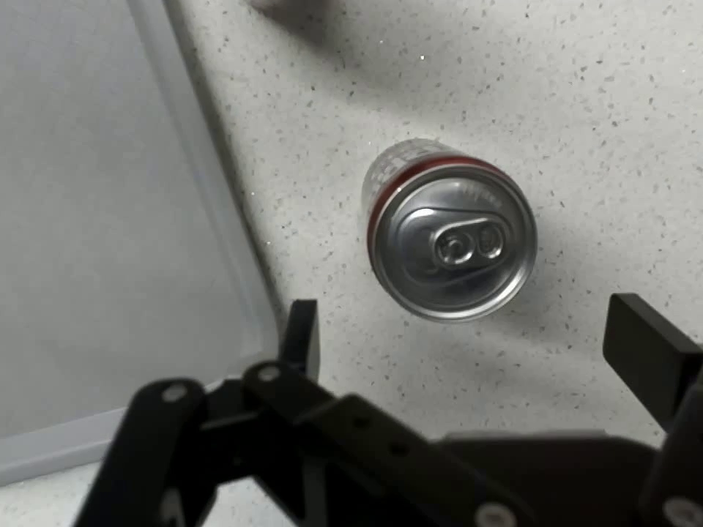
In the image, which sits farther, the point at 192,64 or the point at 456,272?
the point at 192,64

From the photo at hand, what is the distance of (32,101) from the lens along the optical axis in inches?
10.11

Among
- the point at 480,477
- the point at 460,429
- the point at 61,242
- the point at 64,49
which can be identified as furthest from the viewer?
the point at 460,429

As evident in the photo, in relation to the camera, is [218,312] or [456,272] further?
[218,312]

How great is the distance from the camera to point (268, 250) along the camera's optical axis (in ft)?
0.924

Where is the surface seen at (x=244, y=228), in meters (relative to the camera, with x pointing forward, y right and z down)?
(0.262, -0.052, -0.017)

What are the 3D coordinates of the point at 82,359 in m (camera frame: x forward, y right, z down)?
(0.297, -0.147, 0.052)

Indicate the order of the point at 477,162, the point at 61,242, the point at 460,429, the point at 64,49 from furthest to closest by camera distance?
the point at 460,429, the point at 61,242, the point at 64,49, the point at 477,162

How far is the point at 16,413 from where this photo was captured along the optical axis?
0.307 meters

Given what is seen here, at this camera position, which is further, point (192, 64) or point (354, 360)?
point (354, 360)

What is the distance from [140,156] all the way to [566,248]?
22.3 centimetres

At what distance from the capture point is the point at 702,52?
0.830ft

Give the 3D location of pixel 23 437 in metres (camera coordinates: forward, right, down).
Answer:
(0.310, -0.187, 0.099)

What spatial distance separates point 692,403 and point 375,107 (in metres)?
0.203

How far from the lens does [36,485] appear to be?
1.062 ft

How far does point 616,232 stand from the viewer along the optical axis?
27.9 cm

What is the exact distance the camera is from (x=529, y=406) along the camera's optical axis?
0.309m

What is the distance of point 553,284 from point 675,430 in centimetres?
21.2

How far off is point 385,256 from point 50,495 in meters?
0.282

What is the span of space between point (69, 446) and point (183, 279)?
0.386ft

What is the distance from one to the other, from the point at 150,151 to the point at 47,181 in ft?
0.177

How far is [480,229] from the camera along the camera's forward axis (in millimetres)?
171

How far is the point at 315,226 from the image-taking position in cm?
27.8
